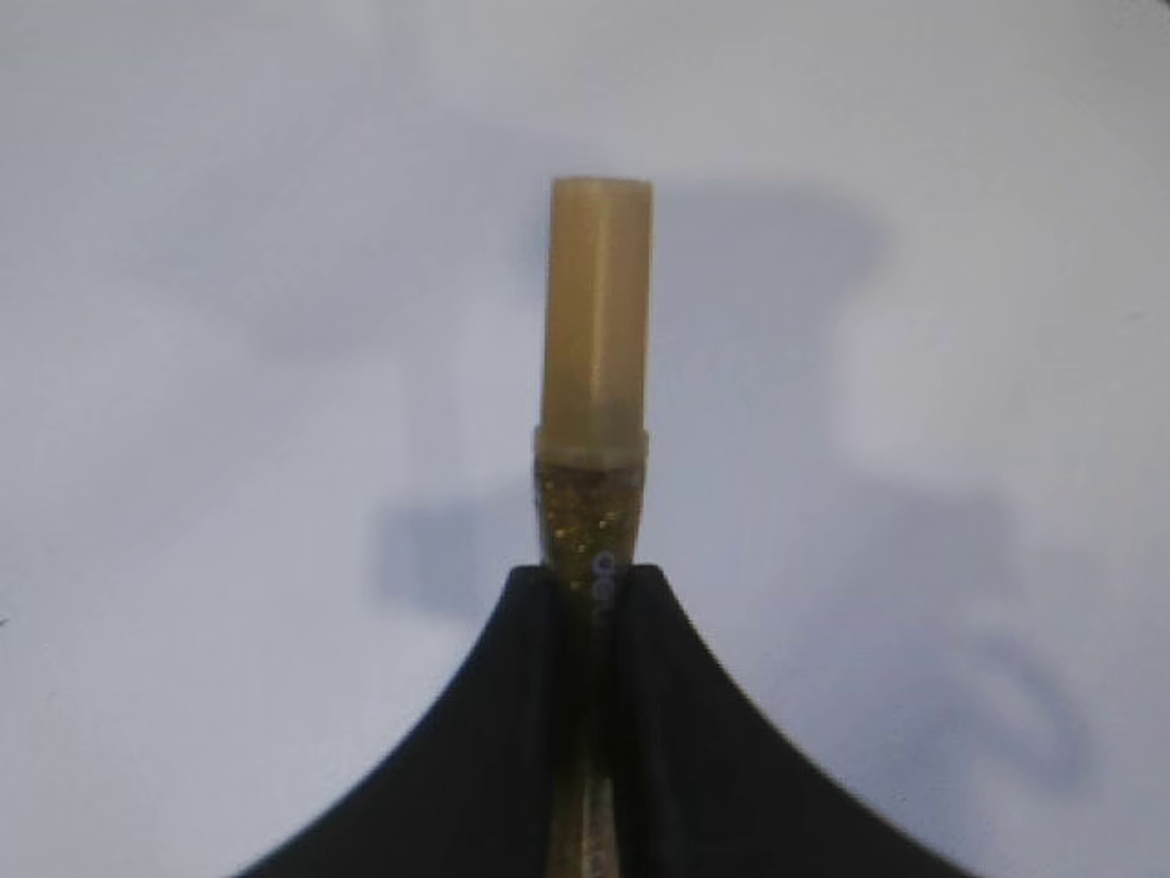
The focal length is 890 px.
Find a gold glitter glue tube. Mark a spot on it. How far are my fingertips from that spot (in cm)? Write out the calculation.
Where the fingertips would meet: pixel (580, 592), depth ≈ 12.1 cm
Gold glitter glue tube: pixel (591, 438), depth ≈ 10.0 cm
Ahead = object depth − fingertip depth = 10.0 − 12.1 = -2.1 cm
Right of the fingertips ≈ 0.1 cm
Down from the fingertips ≈ -2.2 cm
Straight-line distance = √(ahead² + right² + down²) = √((-2.1)² + 0.1² + (-2.2)²) = 3.0 cm
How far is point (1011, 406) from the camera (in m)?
0.245
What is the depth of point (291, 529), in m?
0.233
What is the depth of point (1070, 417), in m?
0.245
